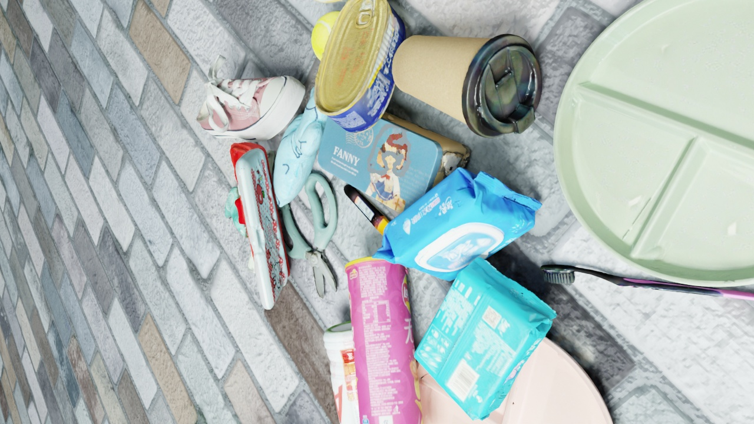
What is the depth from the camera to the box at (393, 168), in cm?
60.8
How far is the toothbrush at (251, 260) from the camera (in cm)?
81.3
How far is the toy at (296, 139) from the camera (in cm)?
70.1
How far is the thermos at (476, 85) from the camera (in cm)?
52.2
